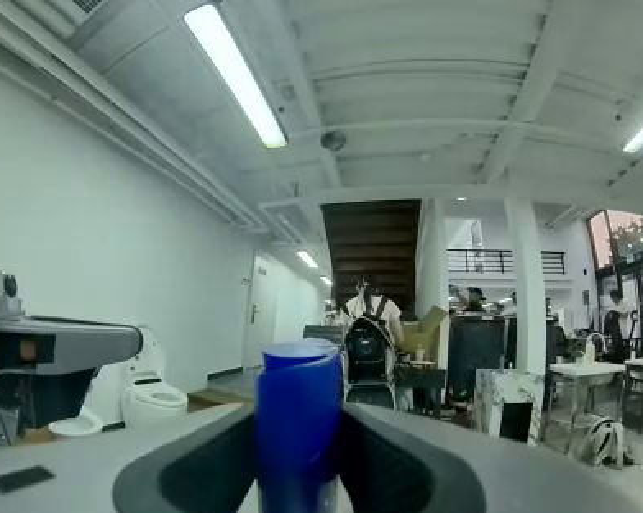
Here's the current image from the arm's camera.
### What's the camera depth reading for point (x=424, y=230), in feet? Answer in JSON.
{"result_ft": 11}

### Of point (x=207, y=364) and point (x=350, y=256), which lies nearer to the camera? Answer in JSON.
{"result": "point (x=207, y=364)"}

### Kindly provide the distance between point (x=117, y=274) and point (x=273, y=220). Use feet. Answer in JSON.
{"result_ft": 7}

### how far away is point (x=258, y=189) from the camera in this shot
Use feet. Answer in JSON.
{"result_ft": 11}

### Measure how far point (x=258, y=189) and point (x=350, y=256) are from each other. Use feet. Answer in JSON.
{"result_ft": 6}

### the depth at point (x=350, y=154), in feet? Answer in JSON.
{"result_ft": 9}

